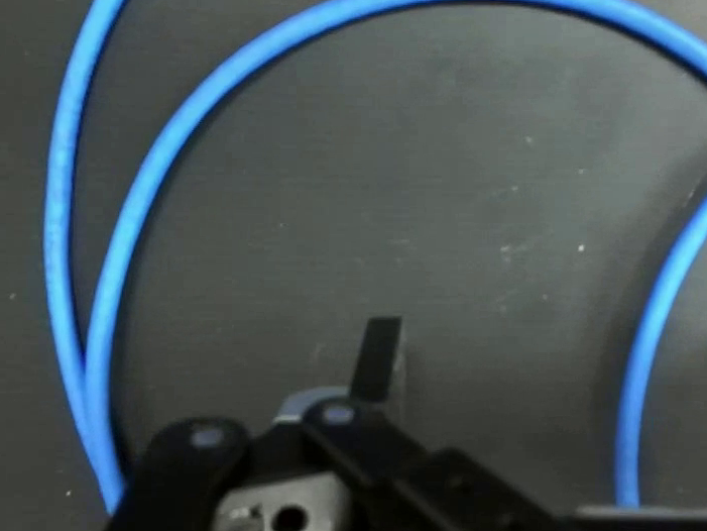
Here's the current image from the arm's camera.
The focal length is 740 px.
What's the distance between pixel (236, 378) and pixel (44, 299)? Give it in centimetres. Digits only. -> 5.8
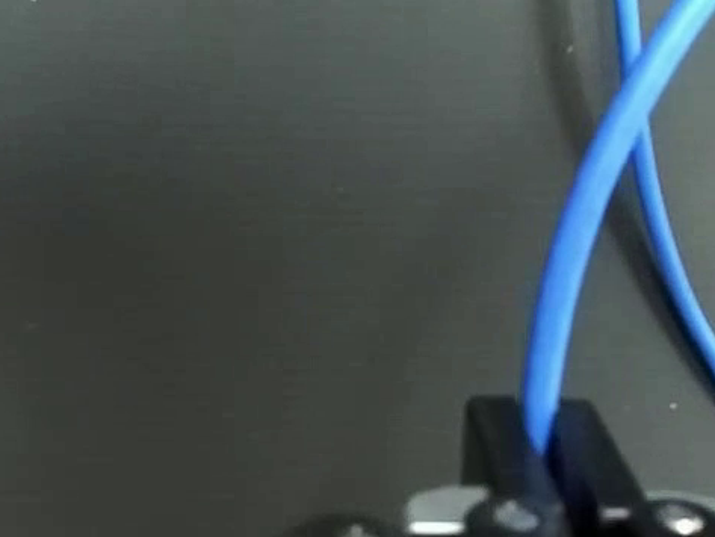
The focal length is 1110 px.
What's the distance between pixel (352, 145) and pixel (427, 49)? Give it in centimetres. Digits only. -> 2.9
